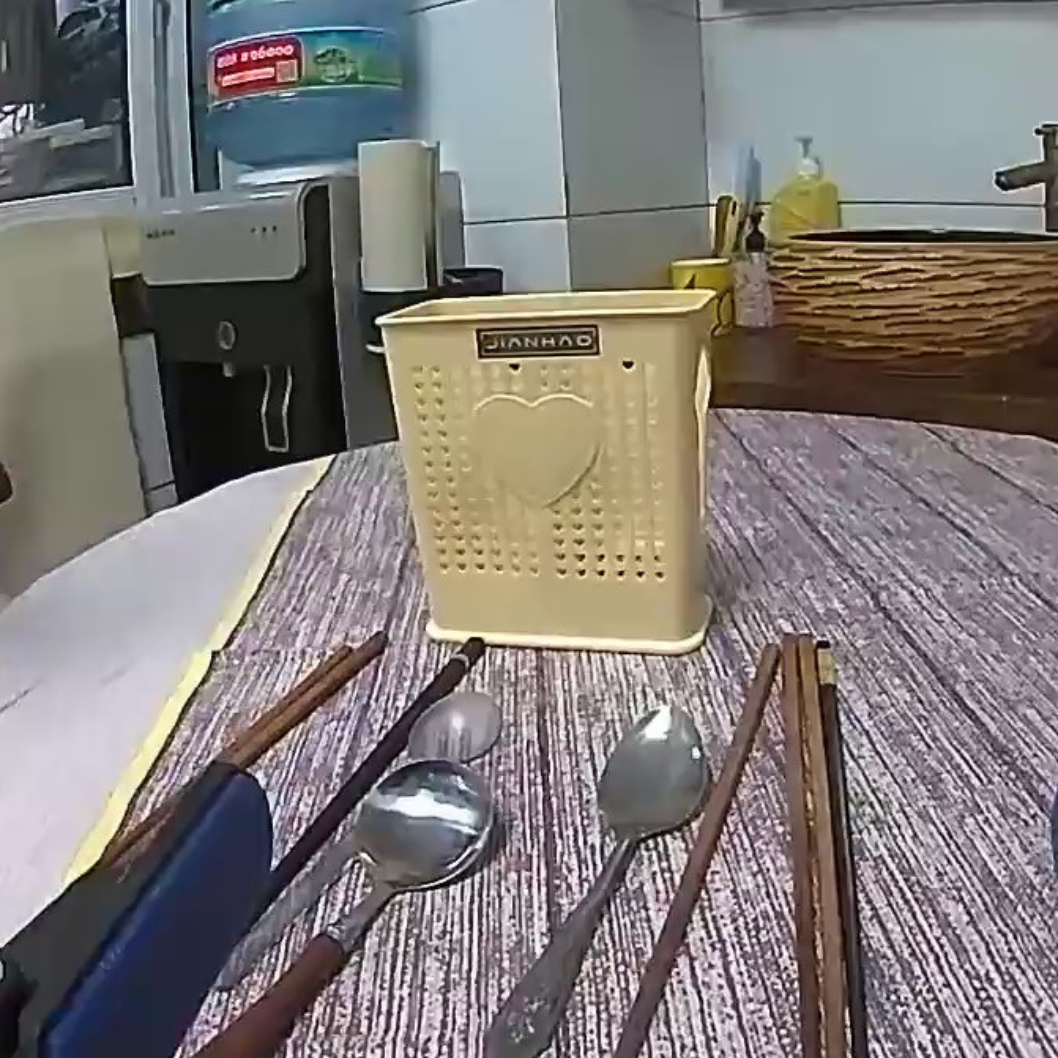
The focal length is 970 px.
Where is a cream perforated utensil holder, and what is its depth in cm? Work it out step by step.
Position in the image: (554, 420)
Edge pixels: (404, 470), (704, 470)
Apparent size = 704 - 404 = 300 px
Actual size ≈ 13.3 cm
Distance from the camera = focal length · actual size / apparent size = 970 · 13.3 / 300 = 43.0 cm
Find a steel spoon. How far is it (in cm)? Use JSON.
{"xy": [650, 790], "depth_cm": 31.0}
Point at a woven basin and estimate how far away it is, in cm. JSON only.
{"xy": [894, 292], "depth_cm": 94.7}
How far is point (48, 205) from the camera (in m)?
1.02
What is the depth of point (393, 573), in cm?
53.3
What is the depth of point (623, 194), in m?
1.24
